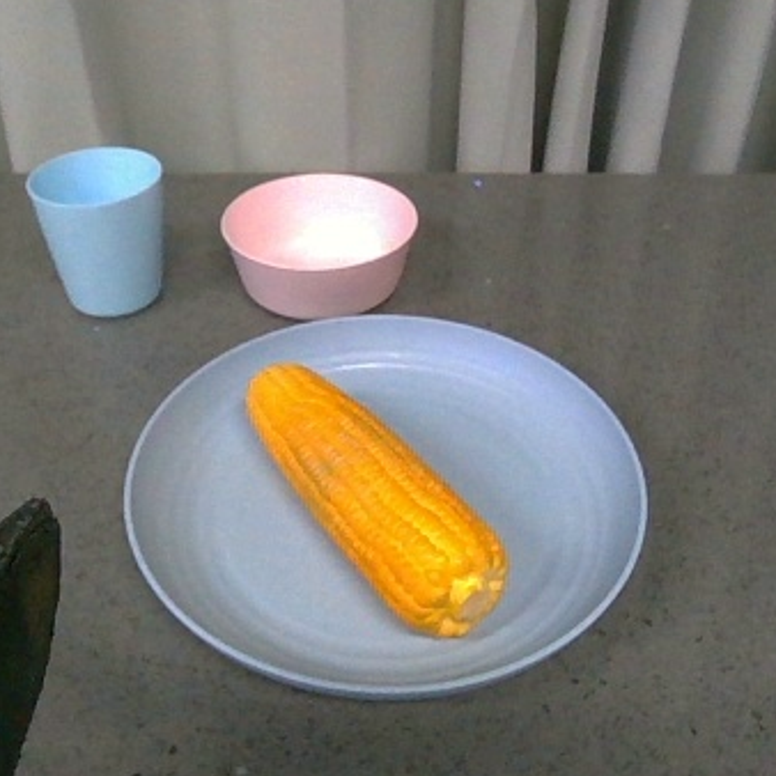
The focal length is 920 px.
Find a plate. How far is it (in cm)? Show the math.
Location: (233, 552)
Edge pixels: (125, 506), (646, 506)
Size in pixels = 646 − 125 = 521 px
Physical size ≈ 22.3 cm
Depth = focal length × physical size / size in pixels = 920 × 22.3 / 521 = 39.4 cm
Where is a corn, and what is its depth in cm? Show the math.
Location: (400, 524)
Edge pixels: (329, 533), (414, 455)
Size in pixels = √((414 − 329)² + (533 − 455)²) = 115 px
Physical size ≈ 4.7 cm
Depth = focal length × physical size / size in pixels = 920 × 4.7 / 115 = 37.6 cm
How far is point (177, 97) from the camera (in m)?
0.73
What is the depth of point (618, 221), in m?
0.66
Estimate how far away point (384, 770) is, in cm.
31.9
